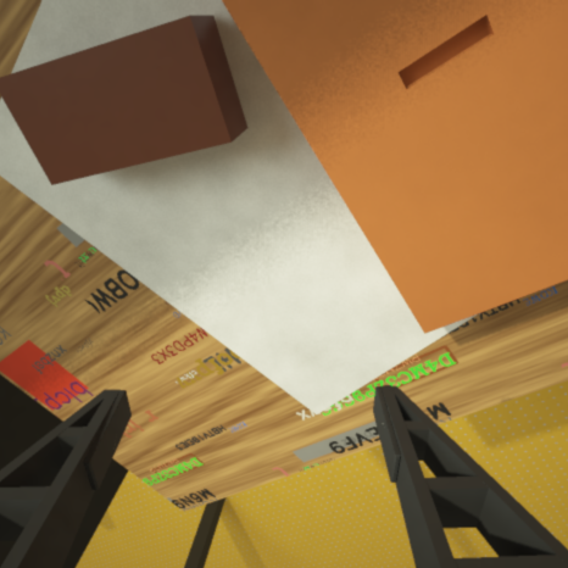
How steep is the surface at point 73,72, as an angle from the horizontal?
0 degrees
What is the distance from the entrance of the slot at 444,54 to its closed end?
0.5 cm
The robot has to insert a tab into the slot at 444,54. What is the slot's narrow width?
0.6 cm
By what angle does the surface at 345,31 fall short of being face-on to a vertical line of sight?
0 degrees
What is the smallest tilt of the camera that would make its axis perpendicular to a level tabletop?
34 degrees
